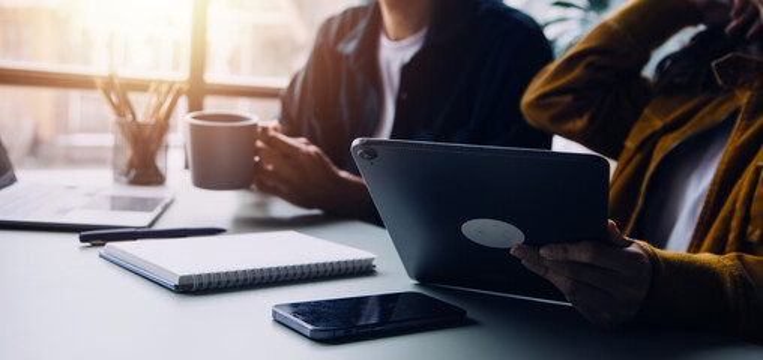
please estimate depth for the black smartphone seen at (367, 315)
945 mm

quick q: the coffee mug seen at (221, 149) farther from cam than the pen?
yes

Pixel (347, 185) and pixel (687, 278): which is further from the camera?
pixel (347, 185)

